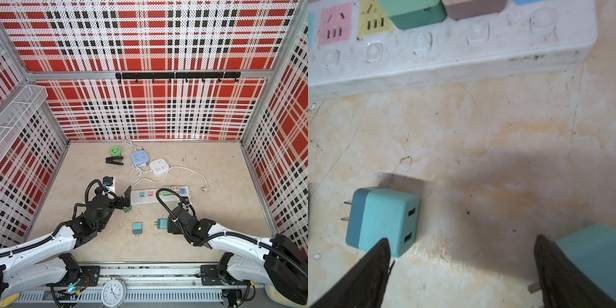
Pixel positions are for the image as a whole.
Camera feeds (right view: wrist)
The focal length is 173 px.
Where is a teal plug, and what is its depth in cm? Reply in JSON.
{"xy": [384, 221], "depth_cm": 12.5}
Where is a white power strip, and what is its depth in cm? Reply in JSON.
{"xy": [424, 60], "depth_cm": 12.8}
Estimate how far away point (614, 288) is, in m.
0.090
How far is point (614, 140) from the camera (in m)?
0.120
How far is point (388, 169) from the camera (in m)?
0.158
